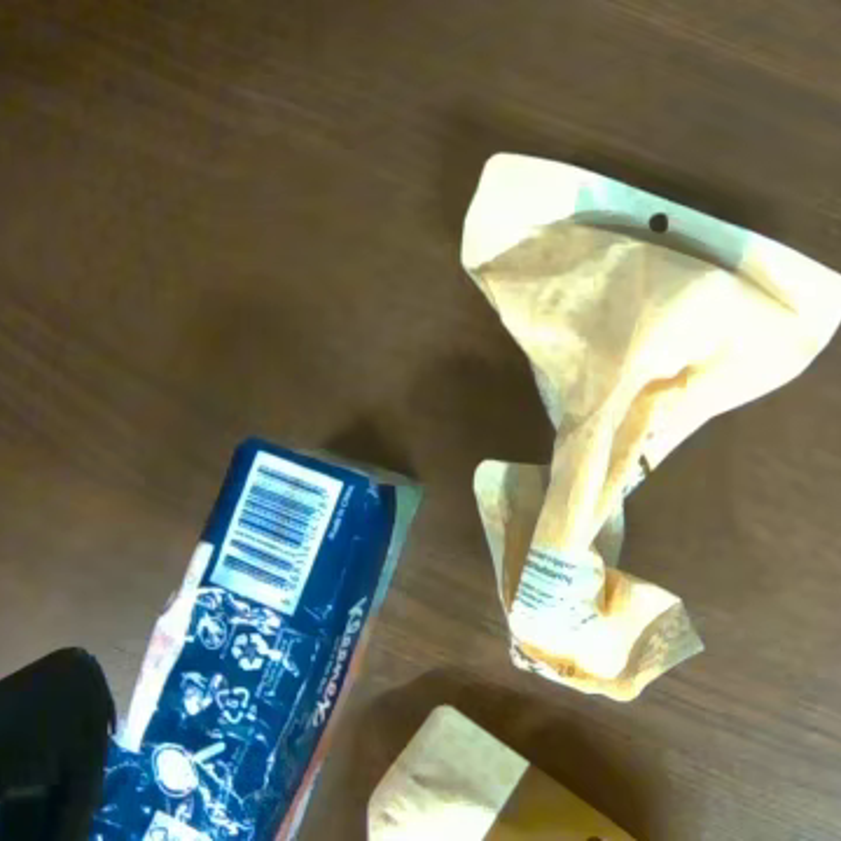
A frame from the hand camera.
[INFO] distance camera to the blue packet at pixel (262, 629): 24.2 cm.
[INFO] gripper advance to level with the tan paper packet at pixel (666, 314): 18.8 cm.
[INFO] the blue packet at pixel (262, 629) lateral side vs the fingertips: Left.
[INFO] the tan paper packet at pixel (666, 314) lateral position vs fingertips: Right by 5.2 cm.
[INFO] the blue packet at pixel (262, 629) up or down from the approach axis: Down.
